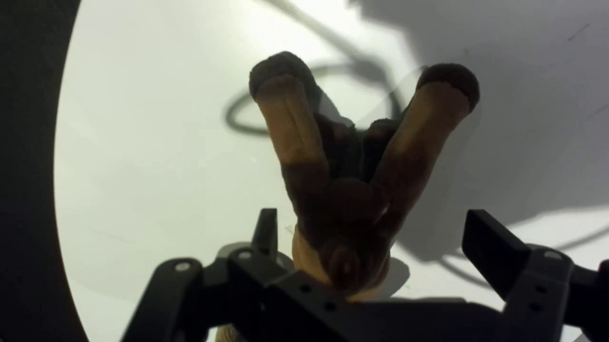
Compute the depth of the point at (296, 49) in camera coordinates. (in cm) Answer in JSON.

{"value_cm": 20.6}

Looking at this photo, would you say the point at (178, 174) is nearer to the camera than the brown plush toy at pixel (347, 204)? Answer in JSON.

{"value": false}

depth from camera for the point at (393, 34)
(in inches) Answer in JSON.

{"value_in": 7.7}

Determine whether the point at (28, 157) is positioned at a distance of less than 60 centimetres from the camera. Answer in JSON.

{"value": true}

